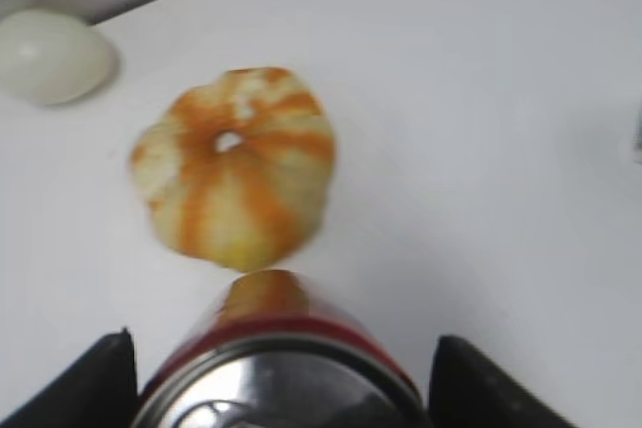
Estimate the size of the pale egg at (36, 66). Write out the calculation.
True span ≈ 5.1 cm
Endpoints: (12, 91), (82, 22)
Apparent span = sqrt((82 - 12)^2 + (91 - 22)^2) = 98 px
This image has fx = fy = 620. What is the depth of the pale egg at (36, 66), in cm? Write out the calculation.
Depth = focal length * true span / apparent span = 620 * 5.1 / 98 = 32.3 cm
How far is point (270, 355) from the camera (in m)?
0.096
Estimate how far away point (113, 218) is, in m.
0.334
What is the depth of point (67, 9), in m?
0.335
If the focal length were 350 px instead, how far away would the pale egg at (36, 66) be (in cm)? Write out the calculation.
Depth = focal length * true span / apparent span = 350 * 5.1 / 98 = 18.2 cm
